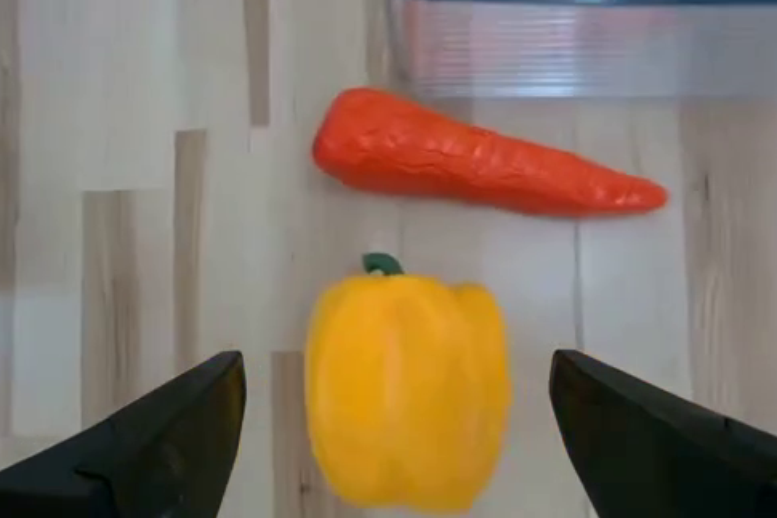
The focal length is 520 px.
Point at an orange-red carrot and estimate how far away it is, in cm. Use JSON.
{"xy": [483, 153], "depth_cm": 20.2}
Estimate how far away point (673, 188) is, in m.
0.218
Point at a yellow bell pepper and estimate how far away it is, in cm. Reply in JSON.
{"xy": [404, 388], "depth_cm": 15.4}
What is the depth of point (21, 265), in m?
0.236
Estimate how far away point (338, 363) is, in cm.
15.8
